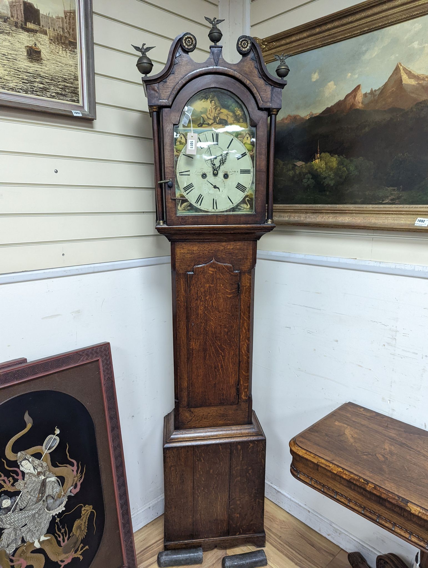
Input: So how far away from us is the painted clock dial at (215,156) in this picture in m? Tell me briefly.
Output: Close to 1.68 m.
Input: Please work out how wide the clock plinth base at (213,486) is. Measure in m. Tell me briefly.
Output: Somewhere near 0.43 m.
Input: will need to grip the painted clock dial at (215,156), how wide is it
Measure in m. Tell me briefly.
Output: Probably around 0.30 m.
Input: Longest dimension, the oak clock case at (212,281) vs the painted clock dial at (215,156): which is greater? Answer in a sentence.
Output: The oak clock case is larger.
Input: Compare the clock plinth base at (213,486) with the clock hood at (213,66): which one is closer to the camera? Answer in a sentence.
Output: The clock hood is closest.
